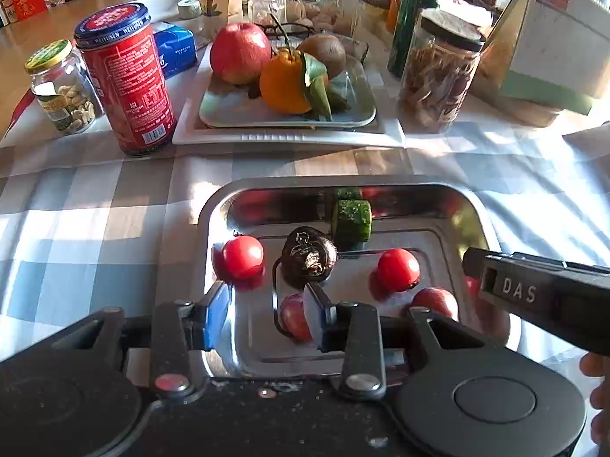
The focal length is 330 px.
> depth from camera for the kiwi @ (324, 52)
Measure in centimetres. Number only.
33
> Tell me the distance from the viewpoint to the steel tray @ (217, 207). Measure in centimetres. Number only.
26
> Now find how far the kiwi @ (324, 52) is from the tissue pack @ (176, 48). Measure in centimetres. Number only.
21
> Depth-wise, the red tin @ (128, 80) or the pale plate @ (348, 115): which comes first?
red tin
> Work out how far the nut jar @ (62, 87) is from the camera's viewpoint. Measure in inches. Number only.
12
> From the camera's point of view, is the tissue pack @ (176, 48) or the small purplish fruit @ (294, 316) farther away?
tissue pack
